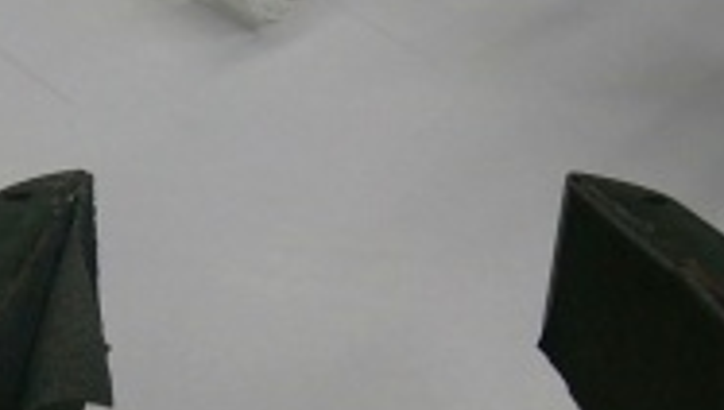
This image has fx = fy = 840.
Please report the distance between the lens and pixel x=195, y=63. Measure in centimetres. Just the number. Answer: 35.6
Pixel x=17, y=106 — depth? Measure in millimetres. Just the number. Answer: 323
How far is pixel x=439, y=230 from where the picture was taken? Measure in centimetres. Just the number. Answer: 31.4
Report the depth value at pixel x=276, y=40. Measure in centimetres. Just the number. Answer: 37.5
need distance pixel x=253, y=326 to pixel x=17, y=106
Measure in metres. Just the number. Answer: 0.138
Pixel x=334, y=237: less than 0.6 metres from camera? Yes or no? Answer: yes
